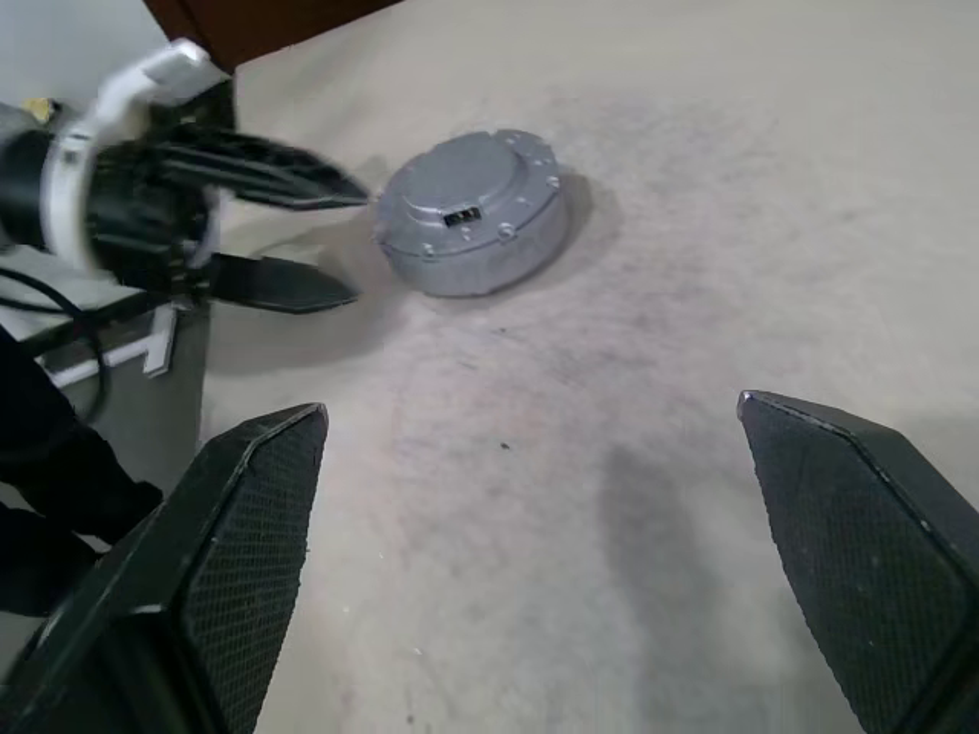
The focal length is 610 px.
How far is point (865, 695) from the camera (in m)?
0.068
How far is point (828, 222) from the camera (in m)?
0.242
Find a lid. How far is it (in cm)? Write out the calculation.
Location: (467, 198)
Endpoints: (383, 251), (562, 180)
Apparent size = √((562 − 383)² + (251 − 180)²) = 193 px
Actual size ≈ 8.5 cm
Depth = focal length × actual size ÷ apparent size = 610 × 8.5 ÷ 193 = 26.9 cm
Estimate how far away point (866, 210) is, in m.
0.240
